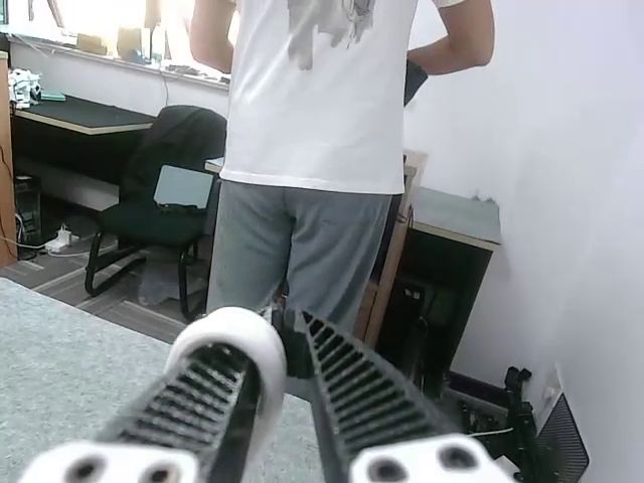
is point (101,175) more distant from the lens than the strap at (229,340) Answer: yes
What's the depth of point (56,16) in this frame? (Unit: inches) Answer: 84.6 in
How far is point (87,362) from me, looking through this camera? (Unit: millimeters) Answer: 586 mm
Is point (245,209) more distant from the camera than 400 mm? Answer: yes
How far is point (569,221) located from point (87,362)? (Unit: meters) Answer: 1.377 m
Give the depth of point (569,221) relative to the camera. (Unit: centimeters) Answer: 141.8 cm
